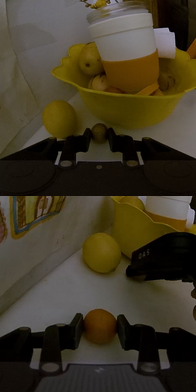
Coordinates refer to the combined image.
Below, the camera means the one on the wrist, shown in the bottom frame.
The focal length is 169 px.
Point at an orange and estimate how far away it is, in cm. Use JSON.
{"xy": [100, 328], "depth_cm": 13.6}
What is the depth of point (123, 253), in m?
0.29
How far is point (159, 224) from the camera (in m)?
0.21
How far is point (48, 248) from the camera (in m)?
0.18
